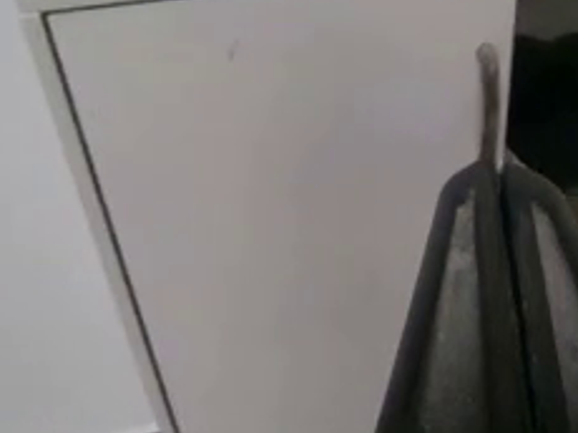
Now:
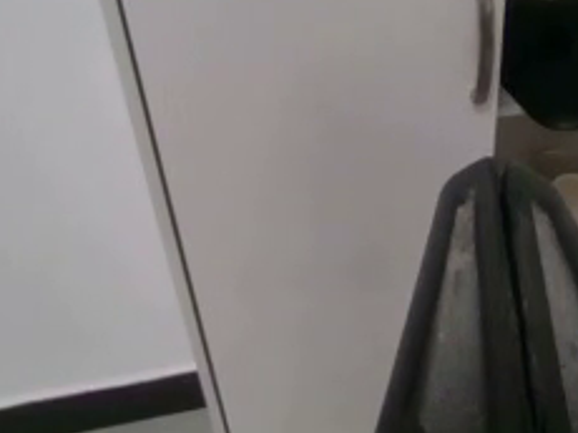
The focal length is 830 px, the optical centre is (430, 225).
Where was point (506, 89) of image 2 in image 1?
[512, 152]
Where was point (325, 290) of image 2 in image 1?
[310, 376]
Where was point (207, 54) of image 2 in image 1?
[168, 133]
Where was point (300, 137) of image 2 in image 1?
[279, 218]
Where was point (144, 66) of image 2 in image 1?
[95, 150]
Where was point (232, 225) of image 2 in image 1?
[203, 314]
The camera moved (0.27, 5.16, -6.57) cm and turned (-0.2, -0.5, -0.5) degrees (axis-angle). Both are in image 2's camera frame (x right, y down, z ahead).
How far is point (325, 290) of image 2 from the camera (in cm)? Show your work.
Same point in image 1: (310, 376)
Lens distortion: small
Without the rotation = (310, 376) rotated by (0.2, 0.5, 0.5) degrees = (316, 372)
Shift in y = 372 − 290 = 82 px
Pixels from centre = 372 − 225 = 147 px
Depth = (focal length × move down − pixels from centre × move ahead) ÷ shift = (830 × 5.16 − 147 × (-6.57)) ÷ 82 = (4282.8 − (-965.79)) ÷ 82 = 5248.59 ÷ 82 = 64.0 cm
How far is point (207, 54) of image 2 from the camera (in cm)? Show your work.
Same point in image 1: (168, 133)
Lens distortion: small
Without the rotation = (168, 133) rotated by (0.2, 0.5, 0.5) degrees = (177, 128)
Shift in y = 128 − 54 = 74 px
Pixels from centre = 128 − 225 = -97 px
Depth = (focal length × move down − pixels from centre × move ahead) ÷ shift = (830 × 5.16 − (-97) × (-6.57)) ÷ 74 = (4282.8 − 637.29) ÷ 74 = 3645.51 ÷ 74 = 49.3 cm
